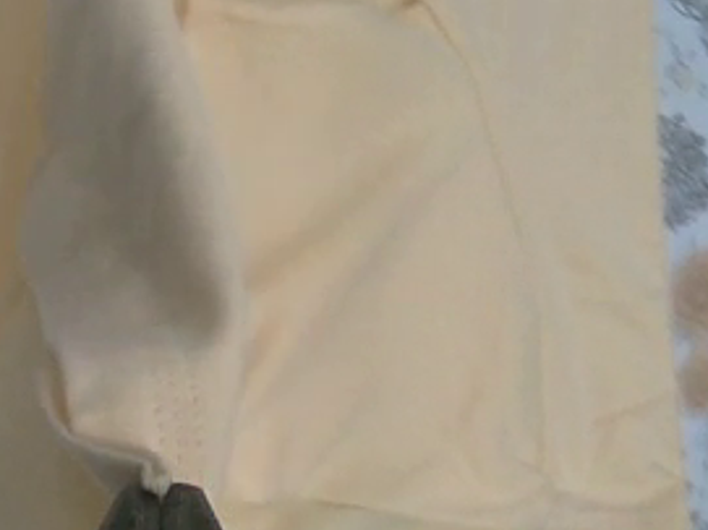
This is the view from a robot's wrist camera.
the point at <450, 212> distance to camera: 42.2 cm.
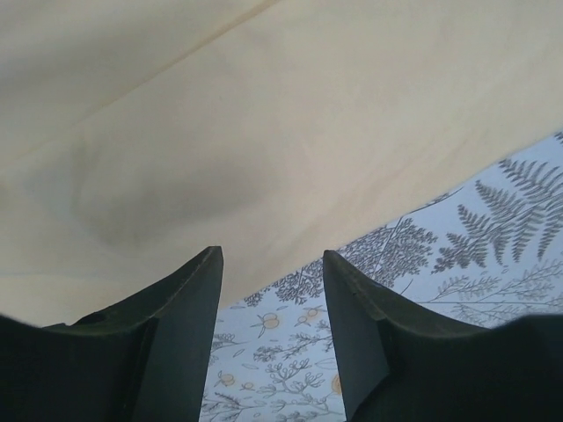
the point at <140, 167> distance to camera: 17.9 cm.
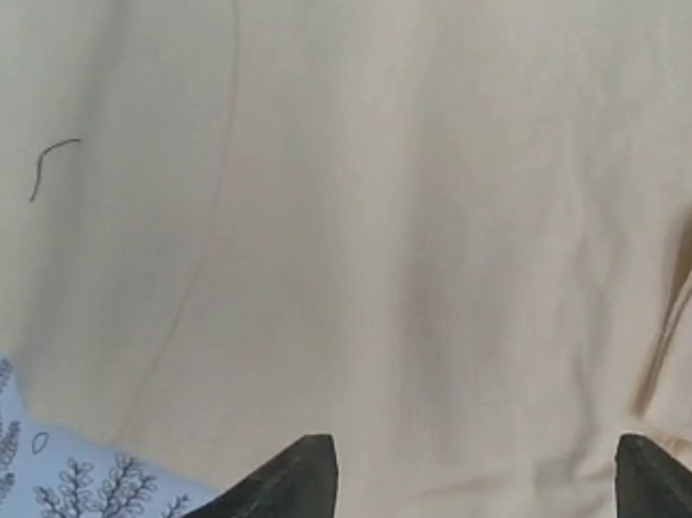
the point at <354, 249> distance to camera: 24.3 cm.
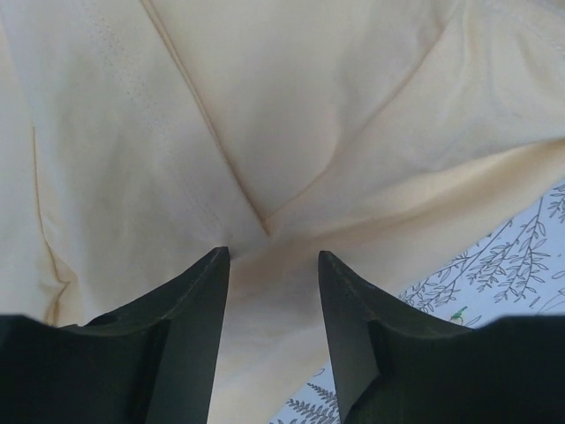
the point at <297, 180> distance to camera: 14.1 cm.
